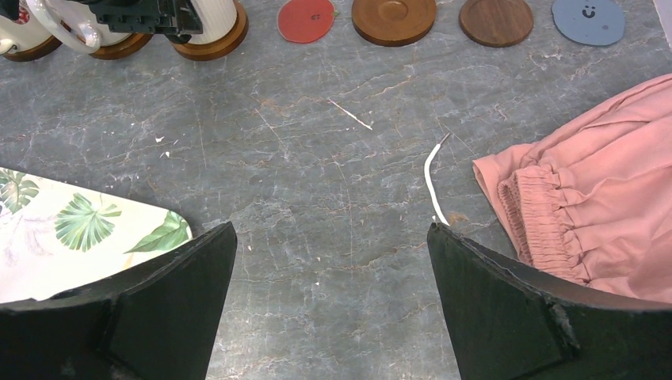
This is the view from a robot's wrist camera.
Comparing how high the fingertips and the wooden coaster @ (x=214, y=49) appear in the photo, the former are lower.
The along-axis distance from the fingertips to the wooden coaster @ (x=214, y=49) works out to 34.1 cm.
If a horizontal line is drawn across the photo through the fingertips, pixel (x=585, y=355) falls below it.
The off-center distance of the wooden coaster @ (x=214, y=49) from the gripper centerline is 15.4 cm left.
